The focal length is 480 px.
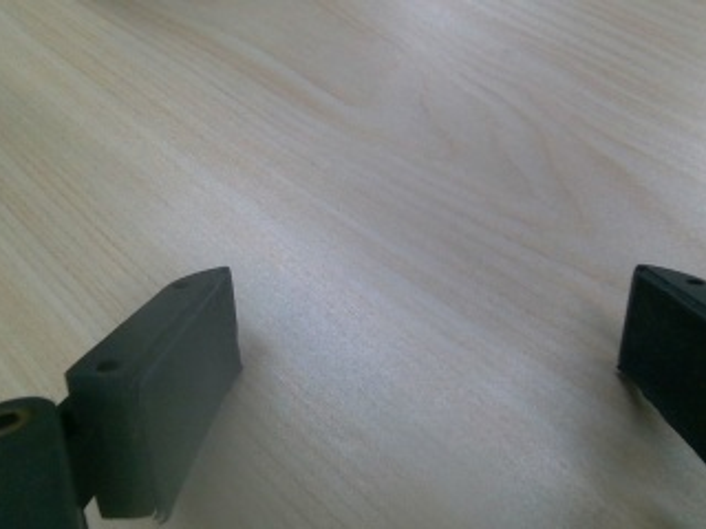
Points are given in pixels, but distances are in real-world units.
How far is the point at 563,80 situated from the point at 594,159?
30 mm

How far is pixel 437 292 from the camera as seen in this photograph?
108 mm

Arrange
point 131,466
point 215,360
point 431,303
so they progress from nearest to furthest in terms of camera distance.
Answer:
point 131,466, point 215,360, point 431,303

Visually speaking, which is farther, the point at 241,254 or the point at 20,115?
the point at 20,115

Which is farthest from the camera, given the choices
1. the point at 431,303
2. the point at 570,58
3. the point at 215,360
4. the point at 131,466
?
the point at 570,58

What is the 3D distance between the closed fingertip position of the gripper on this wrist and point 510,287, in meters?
0.020

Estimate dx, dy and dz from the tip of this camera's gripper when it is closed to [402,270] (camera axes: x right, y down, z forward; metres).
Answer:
(-0.005, -0.005, 0.000)

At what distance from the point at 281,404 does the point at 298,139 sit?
0.233 ft

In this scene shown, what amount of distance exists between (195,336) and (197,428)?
0.57 inches

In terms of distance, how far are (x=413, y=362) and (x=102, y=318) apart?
0.070 metres

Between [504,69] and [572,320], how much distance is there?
81 mm

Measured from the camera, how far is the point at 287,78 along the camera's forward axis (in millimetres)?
145

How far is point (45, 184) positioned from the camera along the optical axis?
0.131m

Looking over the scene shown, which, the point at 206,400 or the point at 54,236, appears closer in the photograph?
the point at 206,400

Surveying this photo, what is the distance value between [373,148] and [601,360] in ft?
0.251

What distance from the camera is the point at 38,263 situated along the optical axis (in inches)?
4.69

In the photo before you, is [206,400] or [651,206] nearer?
[206,400]

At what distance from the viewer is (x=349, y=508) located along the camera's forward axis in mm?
89

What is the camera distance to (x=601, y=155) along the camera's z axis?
0.124 meters

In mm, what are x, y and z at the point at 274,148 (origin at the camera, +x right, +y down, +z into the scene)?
(-21, -31, 131)

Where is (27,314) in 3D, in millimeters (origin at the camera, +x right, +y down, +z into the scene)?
(-73, 11, 113)

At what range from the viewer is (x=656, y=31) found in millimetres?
145

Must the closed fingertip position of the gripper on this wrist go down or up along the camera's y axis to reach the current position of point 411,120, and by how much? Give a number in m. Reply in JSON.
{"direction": "up", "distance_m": 0.047}

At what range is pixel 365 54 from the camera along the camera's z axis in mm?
148

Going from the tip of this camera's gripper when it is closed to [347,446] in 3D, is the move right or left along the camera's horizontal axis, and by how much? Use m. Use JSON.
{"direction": "left", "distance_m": 0.018}

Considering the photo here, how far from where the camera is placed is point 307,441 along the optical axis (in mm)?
95

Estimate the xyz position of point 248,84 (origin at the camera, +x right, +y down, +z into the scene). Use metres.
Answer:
(-0.031, -0.053, 0.144)
